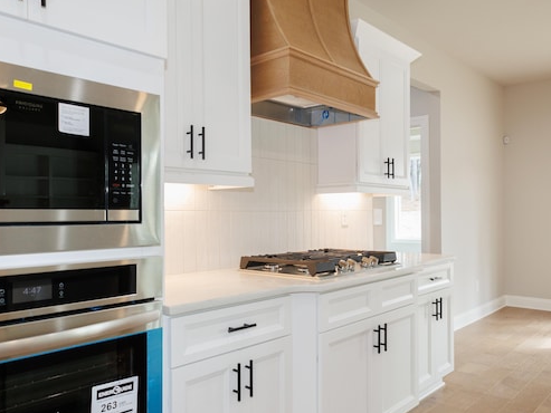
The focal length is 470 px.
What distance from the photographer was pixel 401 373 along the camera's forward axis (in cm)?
261

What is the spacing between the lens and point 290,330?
201cm

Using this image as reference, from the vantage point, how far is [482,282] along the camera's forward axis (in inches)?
212

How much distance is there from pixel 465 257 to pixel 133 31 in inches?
177

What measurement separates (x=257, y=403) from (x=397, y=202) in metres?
5.15

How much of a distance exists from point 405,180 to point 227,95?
1.78 m

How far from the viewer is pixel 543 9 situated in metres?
3.75

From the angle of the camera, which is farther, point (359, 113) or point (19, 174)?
point (359, 113)

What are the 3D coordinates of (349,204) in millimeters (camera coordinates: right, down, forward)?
(557, -12, 3506)

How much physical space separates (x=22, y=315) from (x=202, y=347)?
644 mm

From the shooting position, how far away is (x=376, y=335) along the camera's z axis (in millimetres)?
2385

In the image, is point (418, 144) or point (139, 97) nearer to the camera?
point (139, 97)

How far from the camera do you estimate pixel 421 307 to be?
9.87 feet

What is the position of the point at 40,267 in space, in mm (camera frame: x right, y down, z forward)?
(-608, 159, 1234)

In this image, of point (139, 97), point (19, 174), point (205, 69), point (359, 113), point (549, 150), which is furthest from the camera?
point (549, 150)

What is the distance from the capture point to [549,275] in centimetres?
561

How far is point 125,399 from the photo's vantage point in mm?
1400

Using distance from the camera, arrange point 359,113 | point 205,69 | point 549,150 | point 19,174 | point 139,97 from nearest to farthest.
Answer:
point 19,174 → point 139,97 → point 205,69 → point 359,113 → point 549,150

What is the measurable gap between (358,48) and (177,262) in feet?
5.71

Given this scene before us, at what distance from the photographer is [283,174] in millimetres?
2980

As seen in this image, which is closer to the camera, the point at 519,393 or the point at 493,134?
the point at 519,393

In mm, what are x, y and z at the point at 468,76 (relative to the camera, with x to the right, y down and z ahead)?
(2155, -1449, 5168)

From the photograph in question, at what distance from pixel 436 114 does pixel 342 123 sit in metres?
2.04
